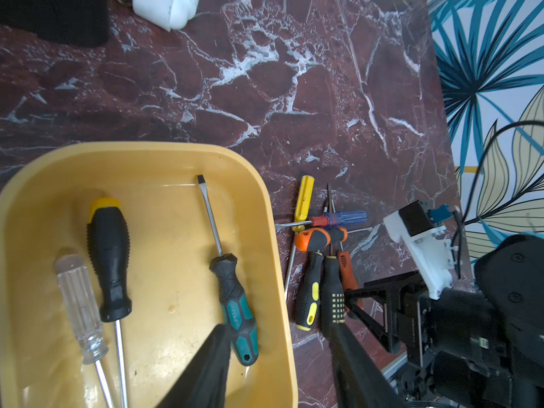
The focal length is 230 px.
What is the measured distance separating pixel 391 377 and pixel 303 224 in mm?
277

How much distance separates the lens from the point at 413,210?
0.241m

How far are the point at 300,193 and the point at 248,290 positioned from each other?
126 mm

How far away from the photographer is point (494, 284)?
148mm

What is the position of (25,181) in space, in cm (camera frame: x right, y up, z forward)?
(-13.2, 1.1, 12.7)

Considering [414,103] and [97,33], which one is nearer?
[97,33]

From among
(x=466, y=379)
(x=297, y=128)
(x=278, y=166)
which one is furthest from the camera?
(x=466, y=379)

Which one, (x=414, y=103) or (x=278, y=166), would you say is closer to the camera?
(x=278, y=166)

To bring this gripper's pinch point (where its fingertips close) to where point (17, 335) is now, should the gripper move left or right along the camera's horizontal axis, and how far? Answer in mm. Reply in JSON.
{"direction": "left", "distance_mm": 135}

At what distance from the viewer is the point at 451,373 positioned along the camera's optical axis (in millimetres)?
351

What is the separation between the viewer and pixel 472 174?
22.49 inches

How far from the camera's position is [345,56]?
1.246 feet

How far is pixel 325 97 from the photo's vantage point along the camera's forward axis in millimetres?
346

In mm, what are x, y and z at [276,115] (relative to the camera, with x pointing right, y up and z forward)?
(7, 107, 296)

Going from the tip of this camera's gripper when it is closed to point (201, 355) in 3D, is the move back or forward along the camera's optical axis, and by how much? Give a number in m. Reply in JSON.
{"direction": "back", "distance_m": 0.020}

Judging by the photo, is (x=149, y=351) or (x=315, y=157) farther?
(x=315, y=157)

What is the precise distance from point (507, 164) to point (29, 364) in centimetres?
80.3

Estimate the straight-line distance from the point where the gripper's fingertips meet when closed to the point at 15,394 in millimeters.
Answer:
136

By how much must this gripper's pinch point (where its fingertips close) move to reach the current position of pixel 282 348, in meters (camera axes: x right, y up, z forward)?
(0.006, -0.066, 0.102)

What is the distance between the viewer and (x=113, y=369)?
184 millimetres

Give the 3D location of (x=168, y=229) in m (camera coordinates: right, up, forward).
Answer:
(-0.095, -0.022, 0.215)

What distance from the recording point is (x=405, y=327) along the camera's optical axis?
0.720ft

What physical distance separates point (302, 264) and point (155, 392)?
183 millimetres

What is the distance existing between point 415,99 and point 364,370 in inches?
22.42

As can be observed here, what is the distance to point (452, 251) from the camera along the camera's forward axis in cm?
24.7

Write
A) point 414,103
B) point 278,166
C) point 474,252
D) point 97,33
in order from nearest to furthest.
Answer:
point 97,33 → point 278,166 → point 414,103 → point 474,252

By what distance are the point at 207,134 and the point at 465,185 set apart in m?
0.673
